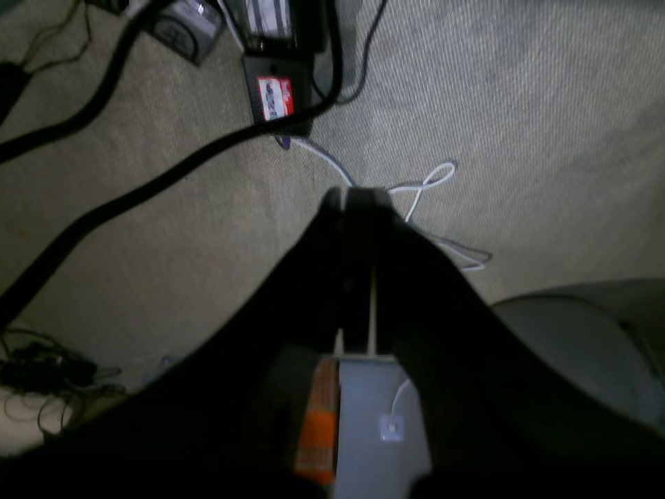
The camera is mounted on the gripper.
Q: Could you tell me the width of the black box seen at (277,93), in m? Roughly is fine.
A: 0.10 m
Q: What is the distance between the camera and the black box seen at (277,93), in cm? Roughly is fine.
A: 58 cm
